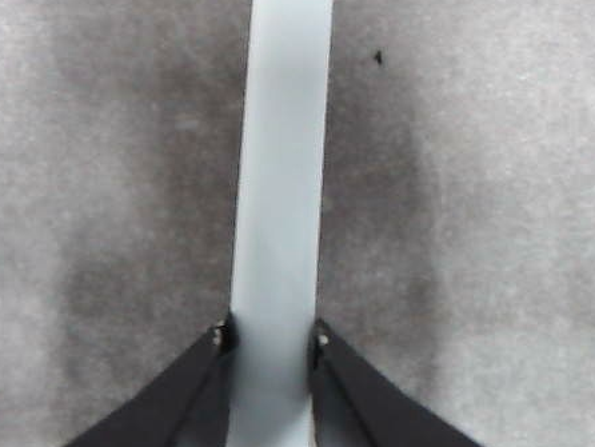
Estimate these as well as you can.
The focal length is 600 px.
Please tell me the depth of the grey handle @ x=280, y=164 as seen from the camera.
A: 8 cm B: 13 cm C: 19 cm
B: 13 cm
Please tell me the depth of the spot at pixel x=304, y=411 as seen from the camera.
A: 40 cm B: 13 cm C: 22 cm D: 72 cm
B: 13 cm
Please tell me the depth of the spot at pixel x=287, y=388 as seen from the camera.
A: 8 cm B: 12 cm
B: 12 cm
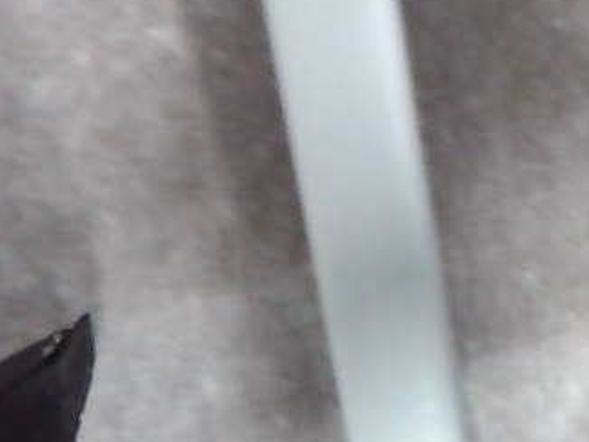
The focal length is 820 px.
Please tell me the depth of the grey handle @ x=351, y=197 as seen from the camera.
A: 7 cm B: 12 cm
B: 12 cm
Please tell me the depth of the spot at pixel x=549, y=208 as seen from the camera.
A: 14 cm B: 28 cm
A: 14 cm
Please tell me the depth of the spot at pixel x=146, y=261 as seen from the camera.
A: 14 cm B: 10 cm
A: 14 cm
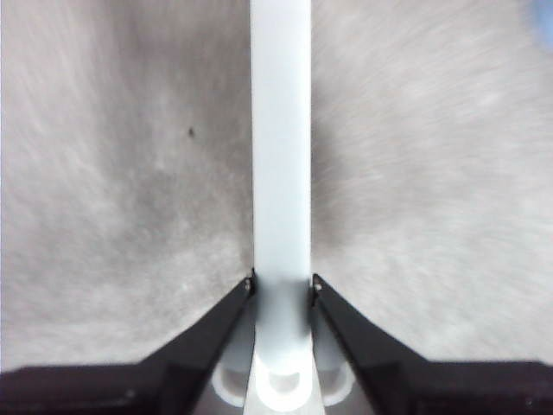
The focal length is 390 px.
Please tell me the depth of the grey handle @ x=281, y=156 as seen from the camera.
A: 30 cm B: 19 cm C: 49 cm D: 12 cm
D: 12 cm
Please tell me the depth of the spot at pixel x=143, y=110 as seen from the camera.
A: 19 cm B: 11 cm
A: 19 cm
Please tell me the depth of the spot at pixel x=479, y=100 as seen from the camera.
A: 20 cm B: 45 cm
A: 20 cm
